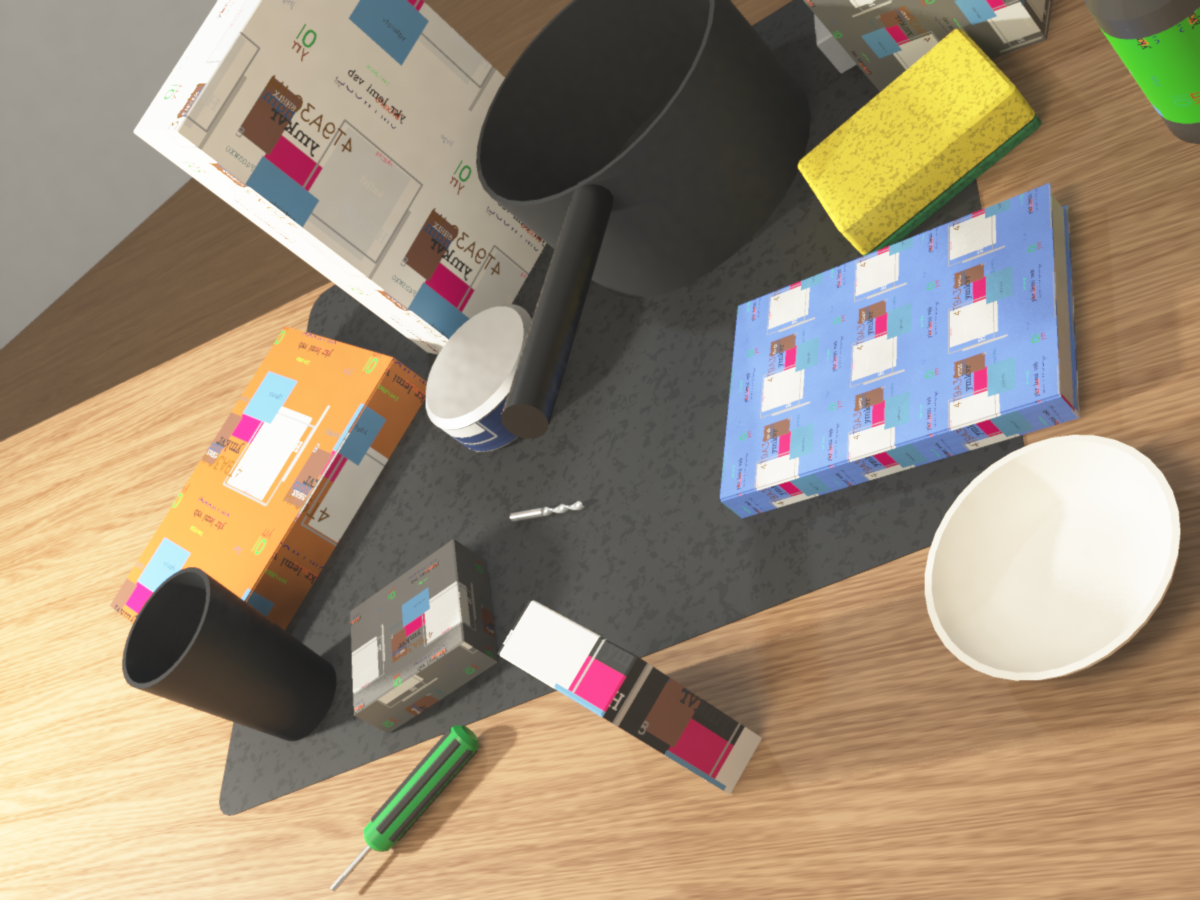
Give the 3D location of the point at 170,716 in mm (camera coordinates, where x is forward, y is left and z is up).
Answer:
(1001, 275, -171)

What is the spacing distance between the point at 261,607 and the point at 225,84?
312 millimetres

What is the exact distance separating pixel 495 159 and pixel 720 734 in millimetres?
400

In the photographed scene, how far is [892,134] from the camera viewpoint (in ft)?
2.538

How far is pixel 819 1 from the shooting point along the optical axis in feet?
2.602

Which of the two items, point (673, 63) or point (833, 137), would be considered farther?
point (673, 63)

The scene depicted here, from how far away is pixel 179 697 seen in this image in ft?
2.758

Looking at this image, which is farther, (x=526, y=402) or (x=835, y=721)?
(x=526, y=402)

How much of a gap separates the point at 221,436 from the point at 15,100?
269.2 centimetres

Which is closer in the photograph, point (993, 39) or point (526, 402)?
point (526, 402)

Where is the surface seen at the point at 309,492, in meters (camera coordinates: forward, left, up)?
(0.957, 0.178, -0.026)

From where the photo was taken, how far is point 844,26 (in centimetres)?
80.4

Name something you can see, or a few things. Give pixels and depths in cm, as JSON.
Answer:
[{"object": "sponge", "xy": [918, 144], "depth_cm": 75.7}, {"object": "box", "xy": [422, 637], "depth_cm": 82.2}]

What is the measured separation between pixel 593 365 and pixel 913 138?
22.8 cm

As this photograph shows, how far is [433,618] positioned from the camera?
0.824 m

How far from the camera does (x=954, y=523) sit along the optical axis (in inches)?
25.13

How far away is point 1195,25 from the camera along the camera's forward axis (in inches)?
24.76

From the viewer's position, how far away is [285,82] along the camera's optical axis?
0.863 m
